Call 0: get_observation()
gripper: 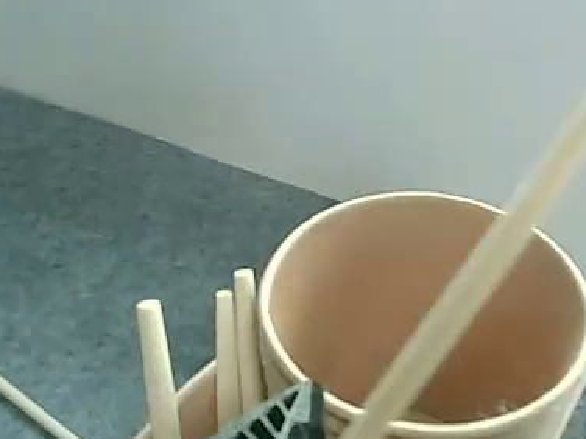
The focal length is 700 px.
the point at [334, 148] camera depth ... 51 cm.
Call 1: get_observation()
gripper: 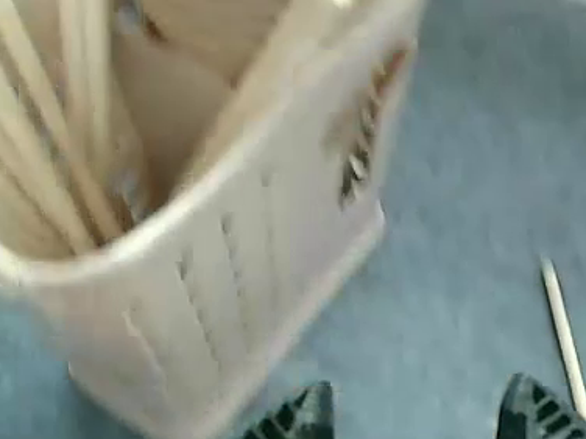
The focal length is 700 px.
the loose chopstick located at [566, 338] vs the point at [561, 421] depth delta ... 19 cm.
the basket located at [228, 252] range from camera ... 20 cm.
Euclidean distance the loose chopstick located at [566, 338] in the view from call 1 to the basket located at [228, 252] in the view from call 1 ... 17 cm.
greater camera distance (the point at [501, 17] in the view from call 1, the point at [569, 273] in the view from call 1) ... The point at [501, 17] in the view from call 1.
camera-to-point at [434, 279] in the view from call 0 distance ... 20 cm.
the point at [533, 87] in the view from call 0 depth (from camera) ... 42 cm.
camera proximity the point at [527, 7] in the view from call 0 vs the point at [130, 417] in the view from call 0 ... The point at [130, 417] in the view from call 0.
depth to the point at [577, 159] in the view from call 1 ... 34 cm.
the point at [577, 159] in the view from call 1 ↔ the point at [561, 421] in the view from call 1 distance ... 27 cm.
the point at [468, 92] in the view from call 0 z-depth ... 44 cm.
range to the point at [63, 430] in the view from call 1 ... 28 cm.
